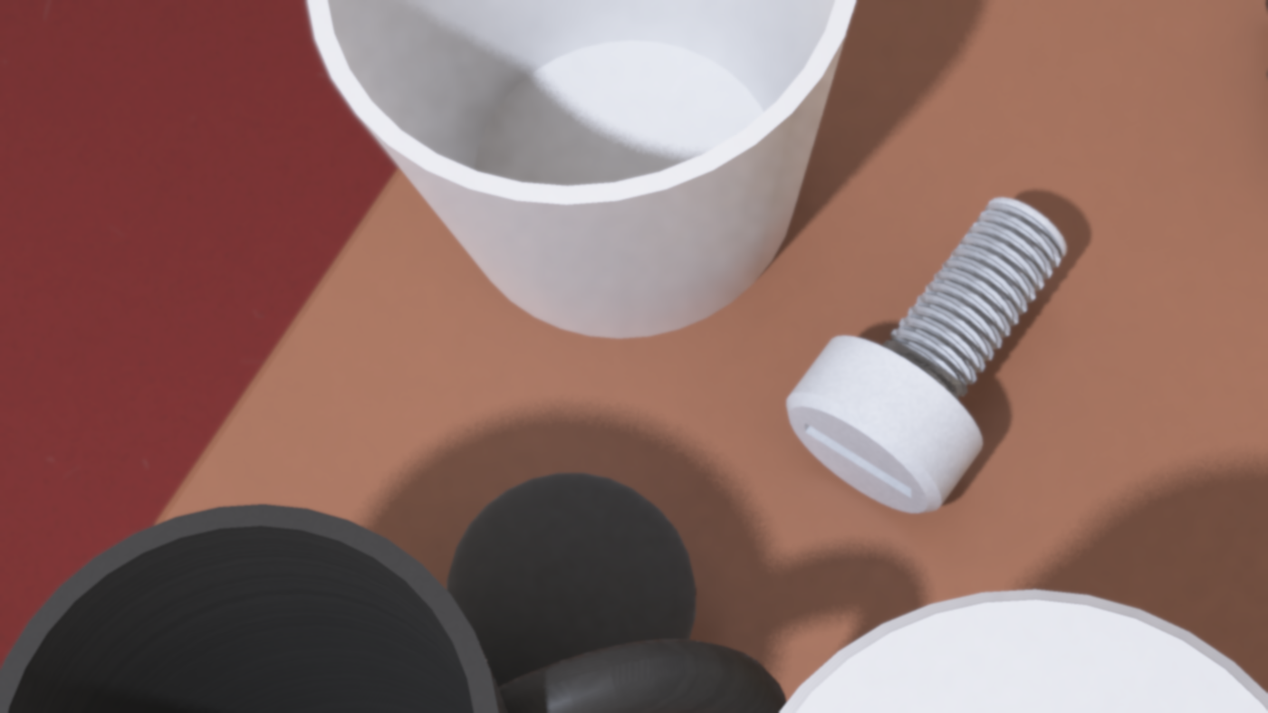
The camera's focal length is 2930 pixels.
(1) Distance between the bolt at <925, 367> and the ball at <570, 573> please
Answer in centimeters. Number only.
Solution: 7.0
(2) Compare the depth of the ball at <570, 573> and the spot at <386, 165>; which is closer to the camera?
Solution: ball at <570, 573>
(3) Determine whether the spot at <321, 31> or the cup at <597, 127> is closer to the camera.
Solution: spot at <321, 31>
(4) From the viewpoint of this shot, is the bolt at <925, 367> under 84 centimeters away? Yes or no?
Solution: yes
